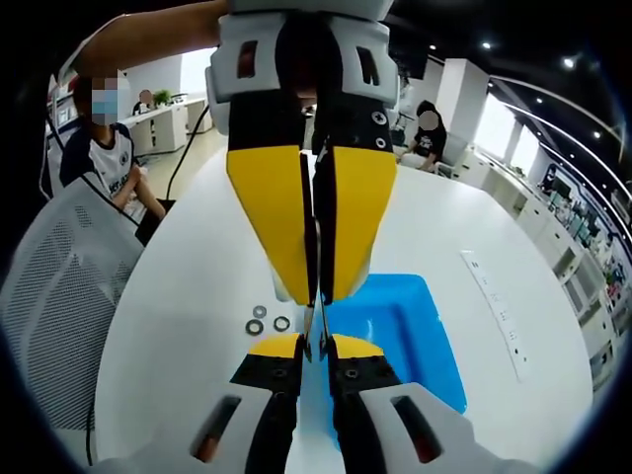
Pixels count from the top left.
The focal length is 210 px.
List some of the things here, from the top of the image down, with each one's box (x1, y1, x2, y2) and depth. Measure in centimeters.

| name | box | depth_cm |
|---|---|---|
| white cabinet | [185, 100, 213, 134] | 273.3 |
| white cabinet | [169, 105, 188, 150] | 223.4 |
| gray mesh chair | [437, 133, 468, 179] | 169.2 |
| white cabinet | [452, 152, 490, 189] | 236.2 |
| blue plastic tray | [328, 275, 467, 414] | 23.5 |
| metal washer | [253, 305, 267, 319] | 21.7 |
| metal washer | [245, 319, 264, 336] | 20.5 |

